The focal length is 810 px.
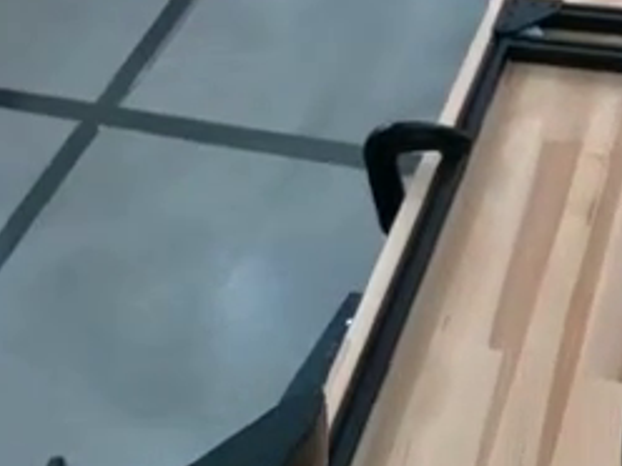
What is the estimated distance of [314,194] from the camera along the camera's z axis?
6.395 feet

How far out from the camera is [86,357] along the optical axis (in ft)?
5.90

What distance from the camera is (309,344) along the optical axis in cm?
168.4

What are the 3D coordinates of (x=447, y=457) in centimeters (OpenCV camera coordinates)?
(10.0, 16.4, 57.6)

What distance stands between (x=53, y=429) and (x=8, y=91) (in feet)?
3.79

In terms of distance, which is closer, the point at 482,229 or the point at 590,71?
the point at 482,229

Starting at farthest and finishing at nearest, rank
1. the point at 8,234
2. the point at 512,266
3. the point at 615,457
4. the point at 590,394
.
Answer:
the point at 8,234 → the point at 512,266 → the point at 590,394 → the point at 615,457

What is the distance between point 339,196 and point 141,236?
0.48m

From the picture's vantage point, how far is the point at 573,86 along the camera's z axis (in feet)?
2.56

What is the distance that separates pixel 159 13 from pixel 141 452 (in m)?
1.44

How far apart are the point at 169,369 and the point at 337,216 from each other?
506mm

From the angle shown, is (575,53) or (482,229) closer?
(482,229)

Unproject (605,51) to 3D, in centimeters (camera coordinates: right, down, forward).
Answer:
(28.9, -17.8, 78.1)

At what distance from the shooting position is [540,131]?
2.466 feet

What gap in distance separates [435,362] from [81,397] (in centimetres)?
126.7

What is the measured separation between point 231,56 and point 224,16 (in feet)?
0.64

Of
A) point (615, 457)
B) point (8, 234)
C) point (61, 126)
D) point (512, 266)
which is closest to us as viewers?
point (615, 457)

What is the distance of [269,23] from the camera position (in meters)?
2.41

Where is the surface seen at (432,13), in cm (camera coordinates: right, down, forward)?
(34.3, -60.6, 228.3)

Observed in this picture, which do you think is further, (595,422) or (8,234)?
(8,234)

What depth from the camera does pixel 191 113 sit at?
2.23 metres

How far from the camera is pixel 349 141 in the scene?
80.14 inches

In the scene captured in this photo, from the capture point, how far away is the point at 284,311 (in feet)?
5.74
